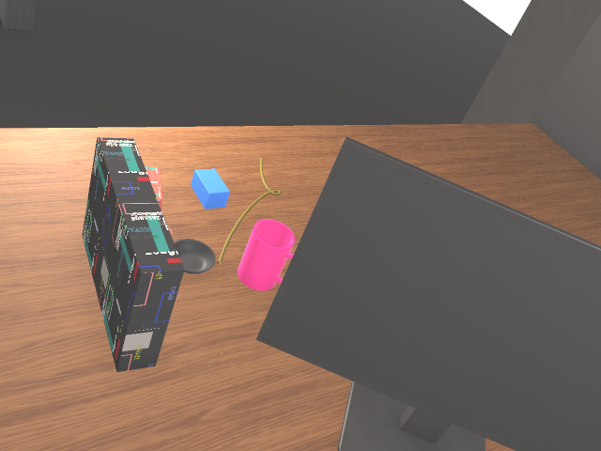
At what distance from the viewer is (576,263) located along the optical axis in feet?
2.19

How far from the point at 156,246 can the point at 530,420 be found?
0.53 m

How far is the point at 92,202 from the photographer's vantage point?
0.92 meters

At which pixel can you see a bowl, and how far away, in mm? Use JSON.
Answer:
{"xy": [194, 256], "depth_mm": 1037}

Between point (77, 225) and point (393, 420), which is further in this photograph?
point (77, 225)

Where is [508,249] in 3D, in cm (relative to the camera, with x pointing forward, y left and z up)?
(67.6, -22.8, -2.6)

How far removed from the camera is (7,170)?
1.05 m

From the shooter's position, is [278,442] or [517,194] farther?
[517,194]

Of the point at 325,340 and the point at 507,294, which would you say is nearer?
the point at 507,294

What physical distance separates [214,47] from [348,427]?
115.30 inches

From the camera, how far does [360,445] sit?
2.802ft

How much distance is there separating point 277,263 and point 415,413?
0.31m

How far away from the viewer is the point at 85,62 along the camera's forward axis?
9.447 ft

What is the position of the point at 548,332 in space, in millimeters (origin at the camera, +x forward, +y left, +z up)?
(726, -292, -125)

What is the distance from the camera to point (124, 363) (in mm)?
819

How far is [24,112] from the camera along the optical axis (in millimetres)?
2446

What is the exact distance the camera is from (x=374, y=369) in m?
0.83

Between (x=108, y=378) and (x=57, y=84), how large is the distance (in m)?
2.17

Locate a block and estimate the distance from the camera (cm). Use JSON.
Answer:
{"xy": [209, 188], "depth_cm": 113.1}
